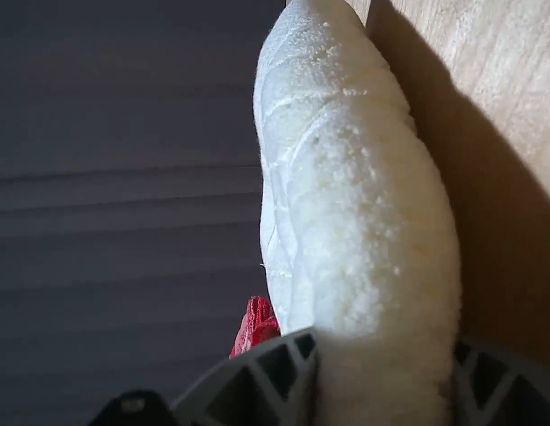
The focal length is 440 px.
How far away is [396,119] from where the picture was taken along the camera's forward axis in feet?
0.407

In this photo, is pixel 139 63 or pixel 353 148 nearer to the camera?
pixel 353 148

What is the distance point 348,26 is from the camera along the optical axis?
0.154m

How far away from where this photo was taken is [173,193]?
3.680 ft

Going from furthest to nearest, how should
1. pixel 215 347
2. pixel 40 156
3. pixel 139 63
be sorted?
pixel 215 347
pixel 40 156
pixel 139 63

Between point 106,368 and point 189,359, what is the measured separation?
0.892 ft

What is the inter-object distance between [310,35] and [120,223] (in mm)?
1080

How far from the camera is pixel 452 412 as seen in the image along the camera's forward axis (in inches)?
3.27

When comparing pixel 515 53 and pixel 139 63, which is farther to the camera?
pixel 139 63

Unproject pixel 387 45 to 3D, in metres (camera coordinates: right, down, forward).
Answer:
(0.043, -0.068, 0.170)

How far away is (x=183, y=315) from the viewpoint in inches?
55.87

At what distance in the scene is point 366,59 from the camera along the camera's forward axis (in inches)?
5.54

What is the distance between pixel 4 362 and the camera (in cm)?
144.1

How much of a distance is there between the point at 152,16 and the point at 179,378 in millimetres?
1248

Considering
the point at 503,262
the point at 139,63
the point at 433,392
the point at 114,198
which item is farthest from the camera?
the point at 114,198

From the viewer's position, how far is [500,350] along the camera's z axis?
0.288ft

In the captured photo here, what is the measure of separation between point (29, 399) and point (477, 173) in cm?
187.2

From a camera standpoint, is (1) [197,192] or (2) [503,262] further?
(1) [197,192]

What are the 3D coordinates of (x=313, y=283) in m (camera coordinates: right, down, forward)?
(0.008, 0.017, 0.108)

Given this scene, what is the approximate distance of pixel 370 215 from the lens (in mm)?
104

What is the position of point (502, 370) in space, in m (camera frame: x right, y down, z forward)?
(0.045, 0.033, 0.082)

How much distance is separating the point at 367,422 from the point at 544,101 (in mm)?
80

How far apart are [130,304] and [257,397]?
4.428 feet
